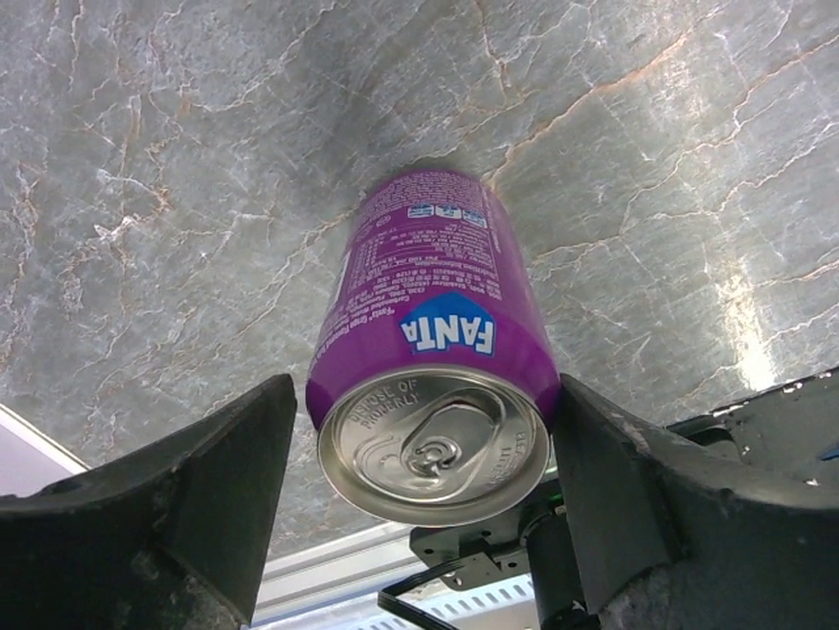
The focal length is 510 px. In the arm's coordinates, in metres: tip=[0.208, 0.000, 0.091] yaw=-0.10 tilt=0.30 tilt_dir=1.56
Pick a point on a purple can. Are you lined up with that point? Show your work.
Purple can: at (433, 390)
Spot straight below the gripper: (419, 380)
Error right in the picture ≈ 0.005 m
Error up in the picture ≈ 0.024 m
Picture right, in the arm's axes = (cos(yaw), sin(yaw)) = (cos(-0.10), sin(-0.10)) = (0.995, -0.100)
Picture up, in the arm's axes = (-sin(yaw), cos(yaw)) = (0.100, 0.995)
Move = error right × picture right + error up × picture up = 0.005 × (0.995, -0.100) + 0.024 × (0.100, 0.995) = (0.007, 0.023) m
Target = tip + move = (0.208, 0.000) + (0.007, 0.023) = (0.215, 0.023) m
Length of the move = √(0.007² + 0.023²) = 0.024 m
Lined up (within 0.02 m)? 0.024 ≥ 0.02, so no
